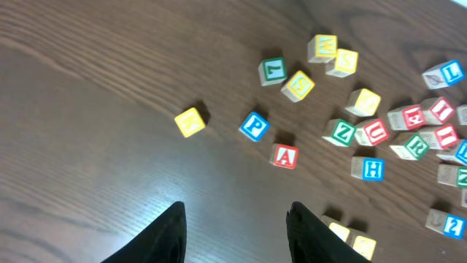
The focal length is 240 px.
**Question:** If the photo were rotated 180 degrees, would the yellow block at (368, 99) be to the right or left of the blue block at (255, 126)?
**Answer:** left

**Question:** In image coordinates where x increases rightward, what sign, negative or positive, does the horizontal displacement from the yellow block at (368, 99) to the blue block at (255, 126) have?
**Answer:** negative

